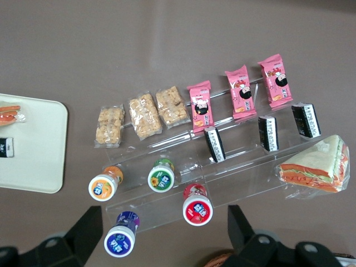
depth to the green gum at pixel x=160, y=177 (mm)	449
the tabletop at pixel x=166, y=50 camera depth (mm)	578
the orange bottle at pixel x=104, y=183 depth (mm)	444
direct distance the point at x=34, y=230–the tabletop at pixel x=166, y=50 (mm)	654
camera proximity the point at x=22, y=119 vs the red bottle at pixel x=196, y=207	red bottle at pixel x=196, y=207
viewer distance to the point at x=272, y=252 (mm)	87
depth reading for the point at x=190, y=253 (mm)	645
